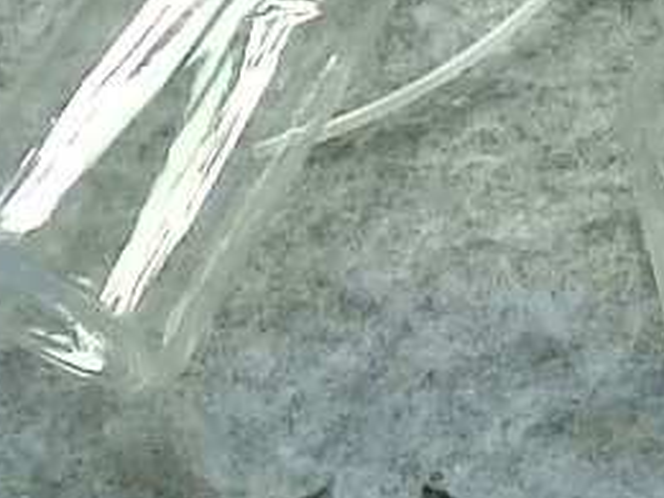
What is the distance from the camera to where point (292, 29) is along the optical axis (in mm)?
181

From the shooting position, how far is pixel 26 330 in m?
0.182

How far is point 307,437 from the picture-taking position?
17.8cm

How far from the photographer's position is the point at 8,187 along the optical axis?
155 millimetres

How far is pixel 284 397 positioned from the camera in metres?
0.181

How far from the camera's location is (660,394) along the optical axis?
0.590 feet

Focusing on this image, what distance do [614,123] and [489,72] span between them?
0.080ft

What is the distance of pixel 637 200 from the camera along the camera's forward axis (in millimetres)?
188

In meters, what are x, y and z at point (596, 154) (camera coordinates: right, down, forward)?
(0.047, -0.017, 0.202)

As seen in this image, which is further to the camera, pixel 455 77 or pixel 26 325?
pixel 455 77

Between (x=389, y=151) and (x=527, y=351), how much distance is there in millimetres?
44

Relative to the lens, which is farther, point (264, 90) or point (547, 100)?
point (547, 100)

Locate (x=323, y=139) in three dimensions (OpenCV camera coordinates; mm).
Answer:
(-1, -19, 204)

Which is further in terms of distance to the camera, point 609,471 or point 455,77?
point 455,77

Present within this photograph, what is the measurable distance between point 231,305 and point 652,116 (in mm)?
75

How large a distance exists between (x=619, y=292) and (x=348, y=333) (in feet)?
0.149

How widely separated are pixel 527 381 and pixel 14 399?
0.081m

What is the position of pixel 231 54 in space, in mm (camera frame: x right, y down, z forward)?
(-15, -28, 173)

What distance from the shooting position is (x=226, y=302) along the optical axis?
190mm

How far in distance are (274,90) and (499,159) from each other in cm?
4.5

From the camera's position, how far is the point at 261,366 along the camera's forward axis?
0.184m
